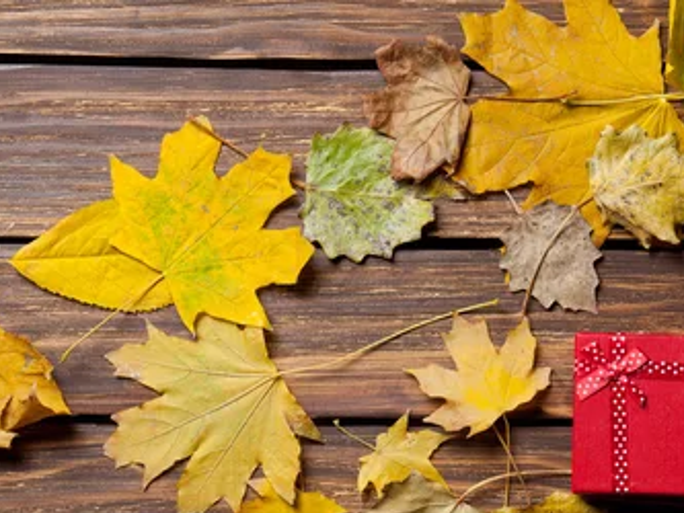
measured depth of the red gift box near (x=635, y=413) (cm) ... 101.4
lens-to-point (x=103, y=310) distance (cm) ... 105.6
line length the leaf stem near (x=389, y=339) to the red gift box near (x=635, y=413) (cm) ... 15.0
